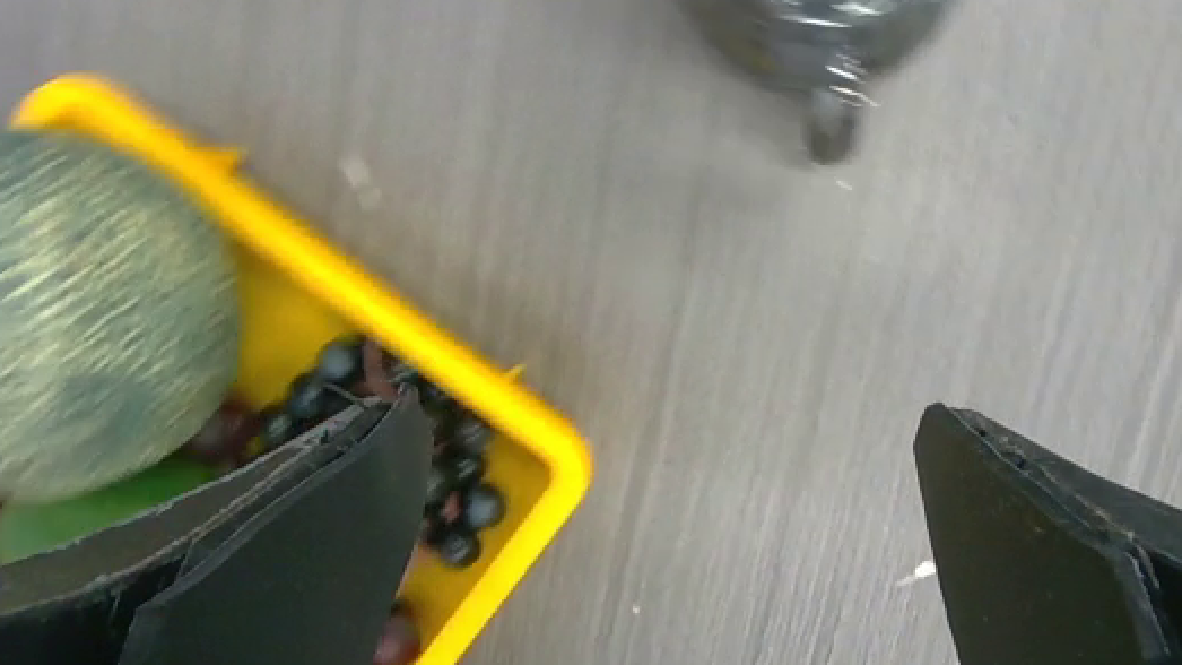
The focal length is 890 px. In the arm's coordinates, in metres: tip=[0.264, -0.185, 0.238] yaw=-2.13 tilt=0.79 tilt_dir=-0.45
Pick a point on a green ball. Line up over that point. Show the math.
Green ball: pixel (105, 326)
Where the gripper would land: (734, 307)
Offset right in the picture: about -0.178 m
Offset up in the picture: about 0.004 m
Picture right, in the arm's axes = (cos(yaw), sin(yaw)) = (cos(-2.13), sin(-2.13)) = (-0.531, -0.848)
Picture up, in the arm's axes = (-sin(yaw), cos(yaw)) = (0.848, -0.531)
Move = offset right * picture right + offset up * picture up = -0.178 * (-0.531, -0.848) + 0.004 * (0.848, -0.531) = (0.098, 0.149) m
New position = tip + move = (0.264, -0.185) + (0.098, 0.149) = (0.362, -0.036) m
Length of the move = sqrt(0.098^2 + 0.149^2) = 0.178 m
Lined up to begin with (within 0.02 m)? 0.178 >= 0.02, so no
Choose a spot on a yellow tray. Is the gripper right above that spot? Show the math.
Yellow tray: pixel (545, 469)
Where the gripper would land: (734, 307)
Offset right in the picture: about -0.072 m
Offset up in the picture: about -0.060 m
Picture right, in the arm's axes = (cos(yaw), sin(yaw)) = (cos(-2.13), sin(-2.13)) = (-0.531, -0.848)
Picture up, in the arm's axes = (-sin(yaw), cos(yaw)) = (0.848, -0.531)
Move = offset right * picture right + offset up * picture up = -0.072 * (-0.531, -0.848) + (-0.060) * (0.848, -0.531) = (-0.013, 0.093) m
New position = tip + move = (0.264, -0.185) + (-0.013, 0.093) = (0.251, -0.092) m
Length of the move = sqrt((-0.013)^2 + 0.093^2) = 0.094 m
Lined up (within 0.02 m)? 0.094 >= 0.02, so no
